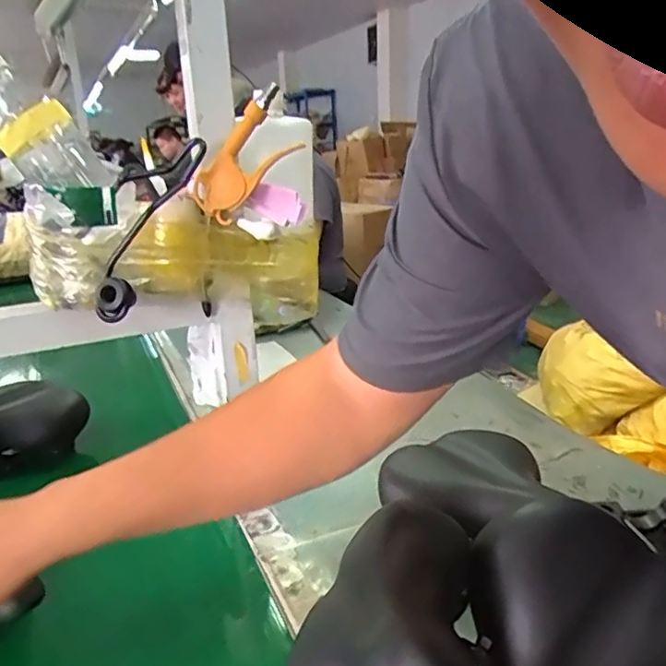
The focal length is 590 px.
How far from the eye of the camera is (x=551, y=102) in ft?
0.888

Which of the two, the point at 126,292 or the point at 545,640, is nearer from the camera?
the point at 545,640

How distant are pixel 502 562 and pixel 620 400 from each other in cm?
119.3

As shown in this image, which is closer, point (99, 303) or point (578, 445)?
point (99, 303)

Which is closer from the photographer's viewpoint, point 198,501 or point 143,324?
point 198,501

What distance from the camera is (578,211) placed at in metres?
0.276

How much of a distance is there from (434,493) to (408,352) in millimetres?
245

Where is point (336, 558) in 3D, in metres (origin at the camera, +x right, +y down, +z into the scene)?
(0.004, 0.246, 0.640)

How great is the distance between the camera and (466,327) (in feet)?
1.226

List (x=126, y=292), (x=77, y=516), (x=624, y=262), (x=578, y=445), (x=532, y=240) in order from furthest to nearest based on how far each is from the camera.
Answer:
(x=578, y=445) > (x=126, y=292) > (x=77, y=516) > (x=532, y=240) > (x=624, y=262)

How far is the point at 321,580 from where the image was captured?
0.616 metres

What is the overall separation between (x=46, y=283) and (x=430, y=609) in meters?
0.426

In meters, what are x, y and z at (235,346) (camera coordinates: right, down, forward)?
(-0.108, 0.015, 0.651)

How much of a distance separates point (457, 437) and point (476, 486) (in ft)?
0.465

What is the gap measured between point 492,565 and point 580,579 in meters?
0.063

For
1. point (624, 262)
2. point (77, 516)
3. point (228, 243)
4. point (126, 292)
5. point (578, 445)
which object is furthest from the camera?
point (578, 445)

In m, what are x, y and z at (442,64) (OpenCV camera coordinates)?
(0.058, -0.141, 0.309)

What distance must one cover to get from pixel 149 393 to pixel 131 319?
56.3 cm

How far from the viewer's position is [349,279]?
2148 millimetres

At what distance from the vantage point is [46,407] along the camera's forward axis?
35.07 inches

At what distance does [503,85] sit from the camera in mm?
280

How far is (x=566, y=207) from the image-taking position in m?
0.279

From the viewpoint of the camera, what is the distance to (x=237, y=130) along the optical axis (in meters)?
0.557
